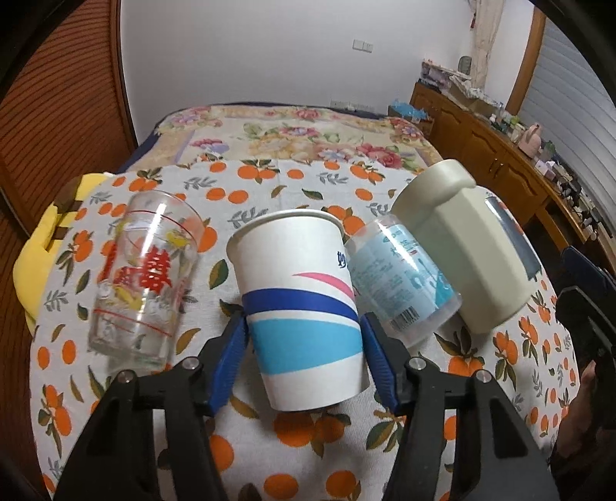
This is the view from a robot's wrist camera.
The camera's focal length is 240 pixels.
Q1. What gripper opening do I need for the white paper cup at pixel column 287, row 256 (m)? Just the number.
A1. 0.050

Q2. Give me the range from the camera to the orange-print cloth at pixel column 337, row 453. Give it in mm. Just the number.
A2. 108

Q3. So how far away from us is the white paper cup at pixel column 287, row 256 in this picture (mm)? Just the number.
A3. 99

